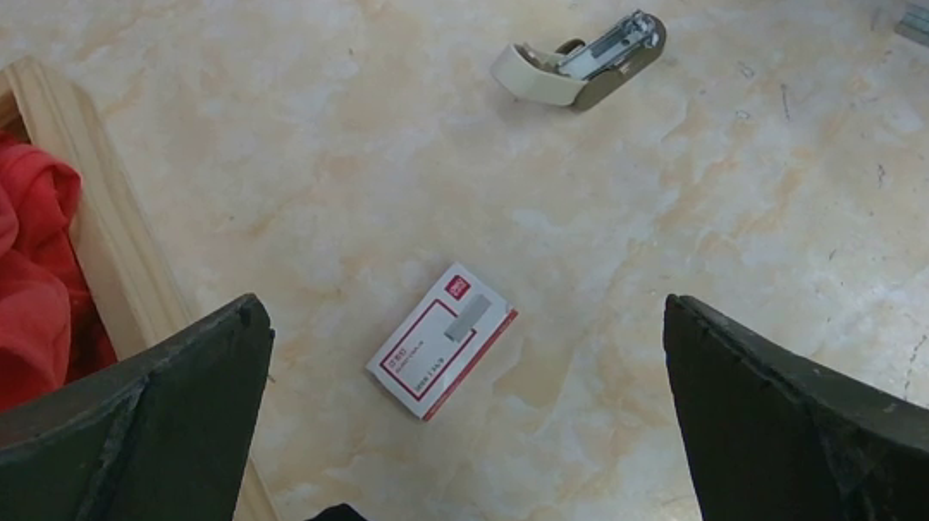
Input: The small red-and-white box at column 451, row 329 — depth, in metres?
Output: 0.321
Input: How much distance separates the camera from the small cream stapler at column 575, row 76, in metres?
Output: 0.335
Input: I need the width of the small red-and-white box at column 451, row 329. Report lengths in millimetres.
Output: 39
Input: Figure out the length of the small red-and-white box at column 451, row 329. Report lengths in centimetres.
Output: 6.6
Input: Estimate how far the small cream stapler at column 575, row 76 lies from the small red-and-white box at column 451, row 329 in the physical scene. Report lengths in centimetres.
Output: 13.9
